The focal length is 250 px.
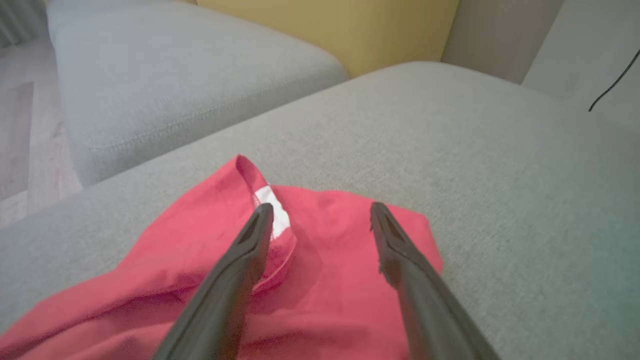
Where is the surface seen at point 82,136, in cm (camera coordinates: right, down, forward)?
(-36.5, -8.4, 35.9)

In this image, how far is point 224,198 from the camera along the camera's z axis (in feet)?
0.51

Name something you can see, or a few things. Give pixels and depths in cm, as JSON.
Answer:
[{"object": "garment", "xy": [330, 279], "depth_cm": 13.7}]

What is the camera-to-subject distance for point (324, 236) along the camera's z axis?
146mm

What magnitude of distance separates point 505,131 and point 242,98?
40.0 cm

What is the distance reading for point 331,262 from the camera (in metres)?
0.14

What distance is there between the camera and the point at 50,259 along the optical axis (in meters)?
0.17

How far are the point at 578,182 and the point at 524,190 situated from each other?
0.07 metres

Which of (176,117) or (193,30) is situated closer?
(176,117)

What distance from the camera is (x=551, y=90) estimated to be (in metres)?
0.64

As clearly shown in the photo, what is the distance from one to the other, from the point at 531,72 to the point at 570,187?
643 millimetres

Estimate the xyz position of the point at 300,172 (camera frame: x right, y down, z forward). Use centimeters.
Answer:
(-1.8, -1.7, 22.4)

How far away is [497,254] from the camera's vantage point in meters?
0.17

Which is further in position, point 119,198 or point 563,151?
point 563,151

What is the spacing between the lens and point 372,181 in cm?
21.5

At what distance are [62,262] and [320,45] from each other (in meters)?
0.68

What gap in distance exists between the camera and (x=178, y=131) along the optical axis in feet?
1.26

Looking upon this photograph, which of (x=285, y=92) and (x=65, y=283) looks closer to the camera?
(x=65, y=283)
